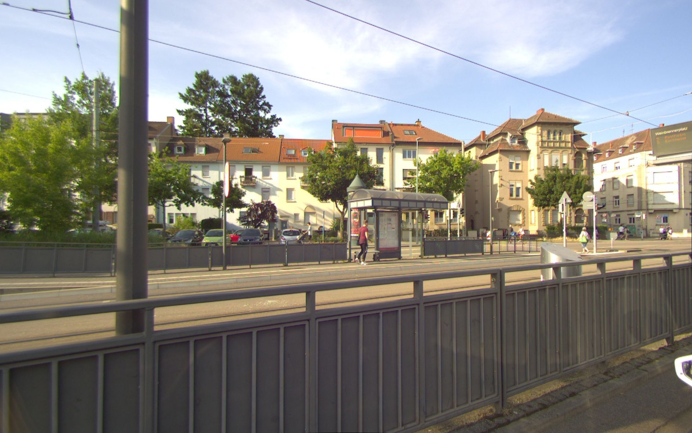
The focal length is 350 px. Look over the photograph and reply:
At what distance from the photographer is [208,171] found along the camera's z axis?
4697cm

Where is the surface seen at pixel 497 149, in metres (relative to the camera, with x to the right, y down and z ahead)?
(21.60, -9.64, 51.62)

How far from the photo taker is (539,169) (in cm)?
4999

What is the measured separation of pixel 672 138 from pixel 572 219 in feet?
171

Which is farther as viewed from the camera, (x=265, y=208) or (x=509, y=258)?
(x=265, y=208)

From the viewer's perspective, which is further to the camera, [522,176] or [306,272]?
[522,176]

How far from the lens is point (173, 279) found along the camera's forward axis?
9425mm

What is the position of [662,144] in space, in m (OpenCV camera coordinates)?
(6.91, -1.58, 7.80)

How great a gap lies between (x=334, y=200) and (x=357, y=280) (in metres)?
29.9

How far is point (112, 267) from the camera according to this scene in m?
11.1

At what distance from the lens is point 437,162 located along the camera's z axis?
39.1m

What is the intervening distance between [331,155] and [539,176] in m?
25.0

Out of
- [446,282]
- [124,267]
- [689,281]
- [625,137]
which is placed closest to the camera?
[689,281]

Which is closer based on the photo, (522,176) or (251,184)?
(251,184)

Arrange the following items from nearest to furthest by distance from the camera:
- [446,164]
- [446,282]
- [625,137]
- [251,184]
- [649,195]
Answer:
[446,282] < [446,164] < [251,184] < [649,195] < [625,137]

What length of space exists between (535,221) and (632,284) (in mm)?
51923

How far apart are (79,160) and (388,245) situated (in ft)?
61.3

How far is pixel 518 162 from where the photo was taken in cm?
5198

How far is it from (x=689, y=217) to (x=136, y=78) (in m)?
84.0

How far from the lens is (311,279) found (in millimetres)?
10415

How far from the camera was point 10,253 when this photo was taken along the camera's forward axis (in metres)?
9.95

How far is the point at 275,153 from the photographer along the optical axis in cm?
4864

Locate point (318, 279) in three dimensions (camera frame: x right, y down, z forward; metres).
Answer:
(-0.90, 1.69, 10.37)
